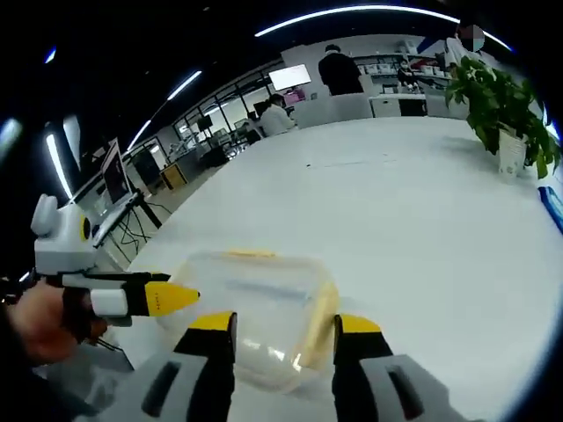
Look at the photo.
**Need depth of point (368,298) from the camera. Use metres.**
0.172

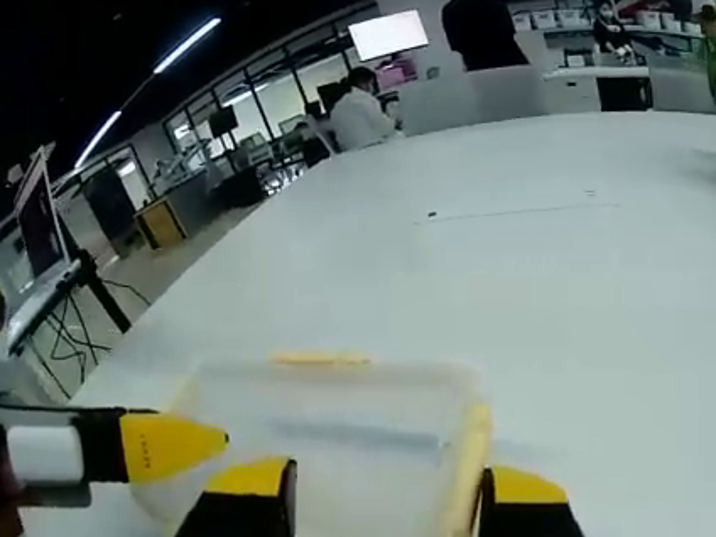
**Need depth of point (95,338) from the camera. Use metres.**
2.642

